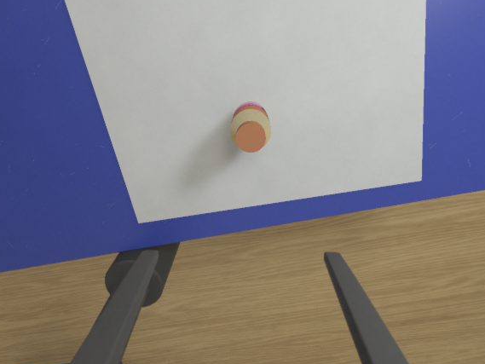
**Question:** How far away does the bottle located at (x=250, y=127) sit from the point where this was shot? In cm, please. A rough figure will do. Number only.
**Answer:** 32

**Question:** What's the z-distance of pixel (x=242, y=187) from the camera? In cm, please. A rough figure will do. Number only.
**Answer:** 45

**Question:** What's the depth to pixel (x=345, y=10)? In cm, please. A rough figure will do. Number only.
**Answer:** 37

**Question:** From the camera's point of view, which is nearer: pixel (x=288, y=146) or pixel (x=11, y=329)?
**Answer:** pixel (x=288, y=146)

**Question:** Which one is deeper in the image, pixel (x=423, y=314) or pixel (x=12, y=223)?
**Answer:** pixel (x=423, y=314)

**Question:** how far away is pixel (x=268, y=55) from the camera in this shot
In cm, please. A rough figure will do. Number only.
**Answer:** 39

